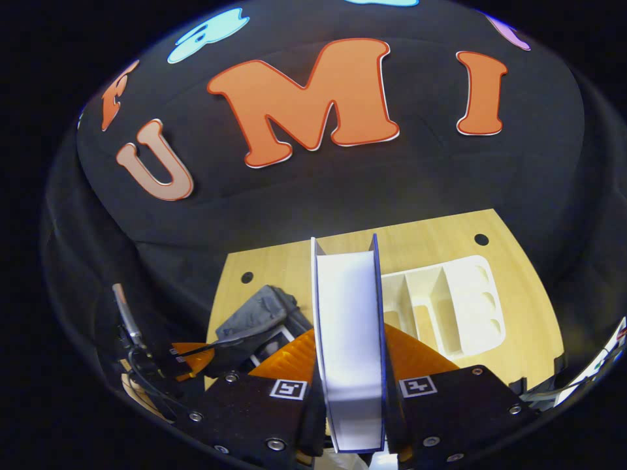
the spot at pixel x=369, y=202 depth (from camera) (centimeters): 57.6
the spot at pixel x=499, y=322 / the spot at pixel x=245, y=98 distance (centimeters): 70.6
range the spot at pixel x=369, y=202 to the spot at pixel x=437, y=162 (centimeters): 23.1
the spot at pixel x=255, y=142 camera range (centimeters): 41.7
